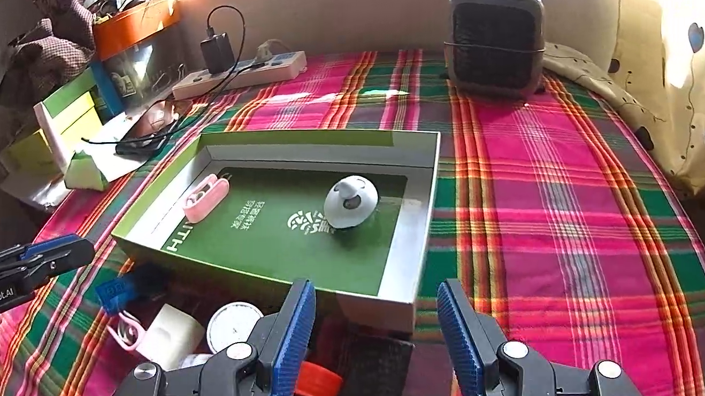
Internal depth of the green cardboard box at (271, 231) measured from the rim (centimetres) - 3.3 centimetres
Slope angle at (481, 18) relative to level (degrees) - 85°
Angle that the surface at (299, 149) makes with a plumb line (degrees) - 6°
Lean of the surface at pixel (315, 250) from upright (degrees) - 89°
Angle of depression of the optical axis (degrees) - 41°
